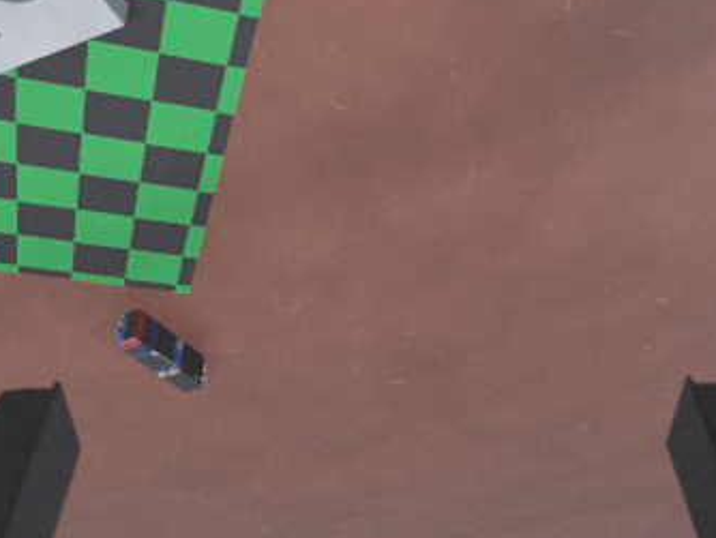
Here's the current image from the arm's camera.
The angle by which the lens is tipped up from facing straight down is 55 degrees.
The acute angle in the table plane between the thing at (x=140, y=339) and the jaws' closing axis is 64 degrees.
